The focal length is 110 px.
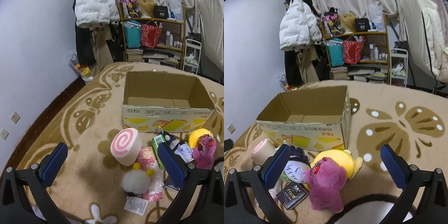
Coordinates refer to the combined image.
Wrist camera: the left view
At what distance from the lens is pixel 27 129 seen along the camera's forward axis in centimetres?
83.4

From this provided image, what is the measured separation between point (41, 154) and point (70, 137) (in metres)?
0.124

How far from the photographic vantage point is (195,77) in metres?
0.254

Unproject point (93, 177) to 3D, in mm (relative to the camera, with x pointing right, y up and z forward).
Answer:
(-45, -156, 218)

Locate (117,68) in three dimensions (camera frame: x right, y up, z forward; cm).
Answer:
(3.5, 25.8, 60.1)

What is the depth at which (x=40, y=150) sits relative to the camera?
0.290 metres

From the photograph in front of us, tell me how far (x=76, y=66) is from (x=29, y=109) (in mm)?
689

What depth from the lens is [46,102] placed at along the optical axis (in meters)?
1.022

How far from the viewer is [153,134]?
28.0 cm

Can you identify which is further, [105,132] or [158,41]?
[158,41]

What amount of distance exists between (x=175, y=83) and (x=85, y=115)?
33.1 cm

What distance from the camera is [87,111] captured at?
38.7 centimetres

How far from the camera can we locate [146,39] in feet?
2.833

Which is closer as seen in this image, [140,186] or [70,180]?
[140,186]

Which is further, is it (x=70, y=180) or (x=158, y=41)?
(x=158, y=41)

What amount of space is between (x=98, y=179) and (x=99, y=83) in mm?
427

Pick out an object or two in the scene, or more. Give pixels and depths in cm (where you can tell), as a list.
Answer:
- yellow plush (197,137): 20.1 cm
- white pom-pom toy (136,181): 16.6 cm
- open cardboard box (167,114): 20.7 cm
- green carton (157,141)
- wall (19,69)
- purple bear (205,153)

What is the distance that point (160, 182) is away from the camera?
0.176 meters
